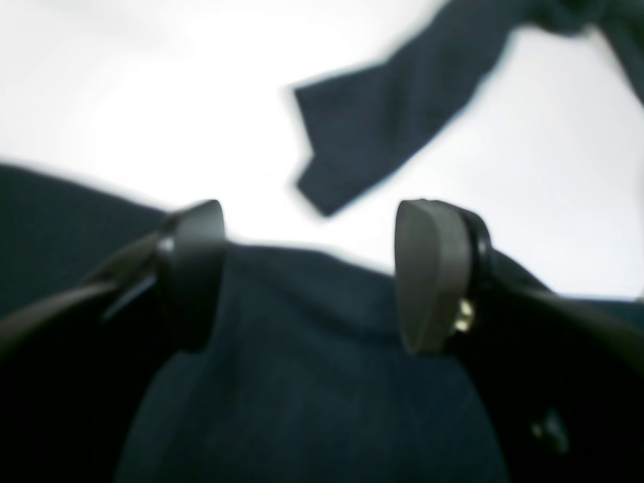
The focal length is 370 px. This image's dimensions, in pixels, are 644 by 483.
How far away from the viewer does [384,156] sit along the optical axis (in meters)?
0.189

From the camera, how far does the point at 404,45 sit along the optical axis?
20.1 cm

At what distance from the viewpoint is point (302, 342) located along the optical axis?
0.554 feet

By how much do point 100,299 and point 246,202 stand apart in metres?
0.112

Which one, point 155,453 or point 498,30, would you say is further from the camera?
point 498,30

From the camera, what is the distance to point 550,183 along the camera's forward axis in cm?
20.1

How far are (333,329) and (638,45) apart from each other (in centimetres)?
24.9

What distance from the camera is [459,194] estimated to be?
0.192 metres

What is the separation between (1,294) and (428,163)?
0.689ft

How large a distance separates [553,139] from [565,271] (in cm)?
7.4

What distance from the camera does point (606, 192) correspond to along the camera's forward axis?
0.672 feet

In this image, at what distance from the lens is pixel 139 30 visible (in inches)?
7.22

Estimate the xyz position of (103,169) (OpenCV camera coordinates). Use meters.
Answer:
(-0.103, -0.034, 0.169)

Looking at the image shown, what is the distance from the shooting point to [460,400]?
172 mm

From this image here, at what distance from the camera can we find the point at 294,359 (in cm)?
16.7

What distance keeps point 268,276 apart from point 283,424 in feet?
0.217

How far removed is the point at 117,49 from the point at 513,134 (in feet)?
0.698

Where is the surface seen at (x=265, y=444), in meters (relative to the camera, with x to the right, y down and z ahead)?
(-0.024, 0.088, 0.157)

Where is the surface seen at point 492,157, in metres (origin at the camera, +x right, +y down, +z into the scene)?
(0.092, -0.045, 0.199)
